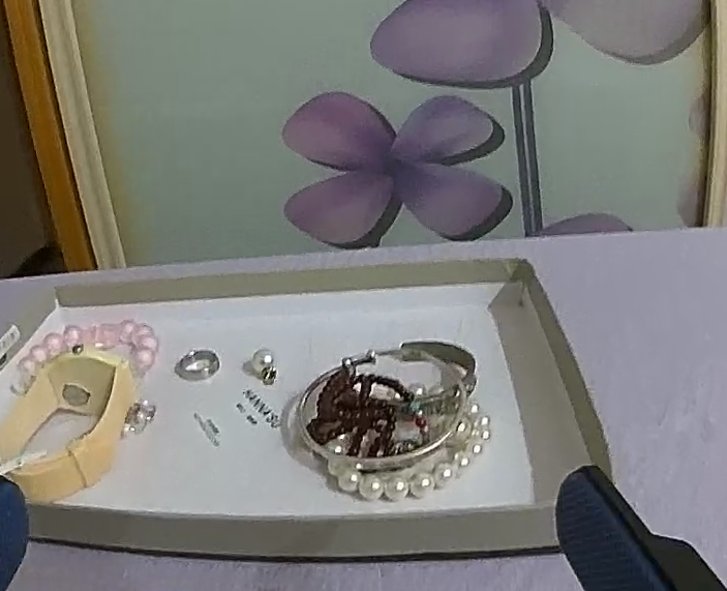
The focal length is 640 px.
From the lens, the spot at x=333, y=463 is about 24.8 centimeters away.
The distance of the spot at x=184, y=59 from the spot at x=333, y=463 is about 60.8 centimeters.
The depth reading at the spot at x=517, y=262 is 35.3 centimeters.
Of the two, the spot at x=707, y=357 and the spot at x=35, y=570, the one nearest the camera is the spot at x=35, y=570.
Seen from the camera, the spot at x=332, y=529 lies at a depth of 19.9 centimeters.
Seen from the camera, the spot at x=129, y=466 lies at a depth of 26.0 centimeters.
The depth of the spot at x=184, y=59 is 70.4 centimeters.
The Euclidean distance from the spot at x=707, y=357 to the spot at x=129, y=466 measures 28.7 centimeters.
